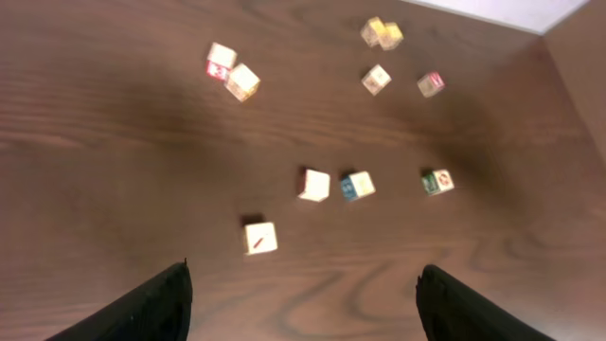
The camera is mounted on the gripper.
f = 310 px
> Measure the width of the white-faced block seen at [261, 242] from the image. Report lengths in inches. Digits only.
1.3
